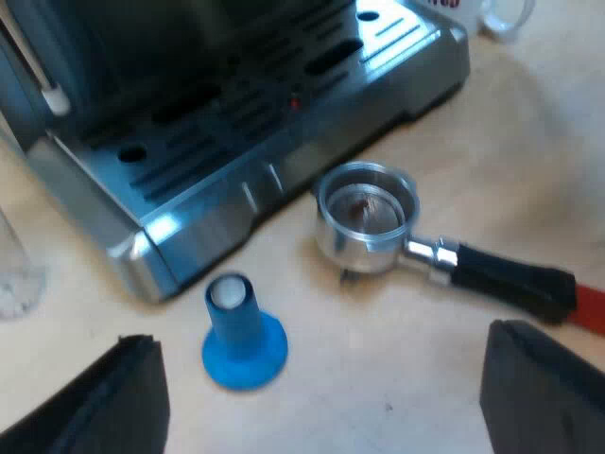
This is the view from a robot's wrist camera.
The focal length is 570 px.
Which one's nearer, the point at (304, 271) or the white mug located at (492, 16)?

The point at (304, 271).

What distance is the blue tamper located at (242, 330) from the camera at (centimetres)? Say it as you would aloud.

Thirty centimetres.

What's the depth to the metal holder located at (367, 220) (centimetres)? Say it as you would aloud.

Thirty-five centimetres.

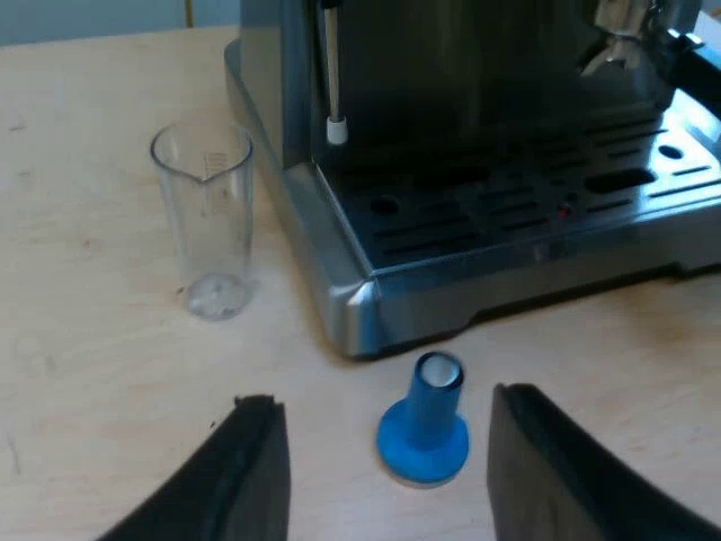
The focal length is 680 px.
Which one's nearer, the brew group located at (631, 33) or the blue tamper located at (426, 423)?

The blue tamper.

What distance is the point at (404, 244) from the camera at (centimetres)? Say it as you would aloud.

Forty centimetres.

What's the depth to the point at (482, 158) (centimetres)? Say it as you would aloud.

Forty-seven centimetres.

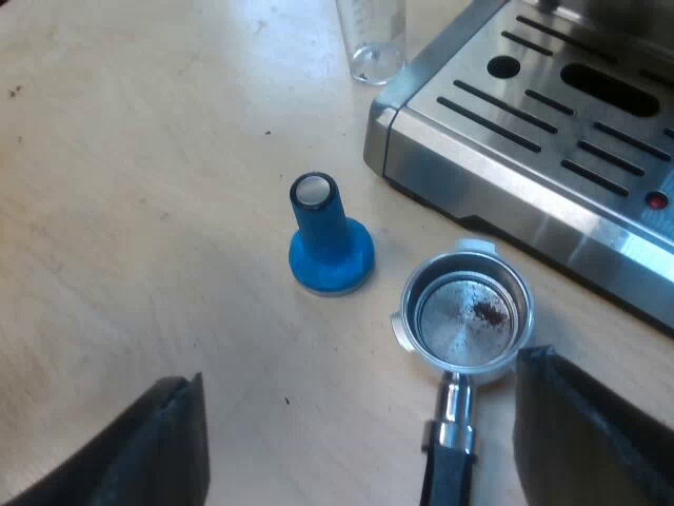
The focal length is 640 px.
Which one's nearer, the table located at (126, 212) or the metal holder located at (463, 314)?

The metal holder.

What distance is the point at (298, 302) from the camera at (centimetres)? Say it as you would aloud.

Thirty-seven centimetres.

What's the depth to the point at (101, 90) (centimetres)? Say it as you would aloud.

Forty-nine centimetres.

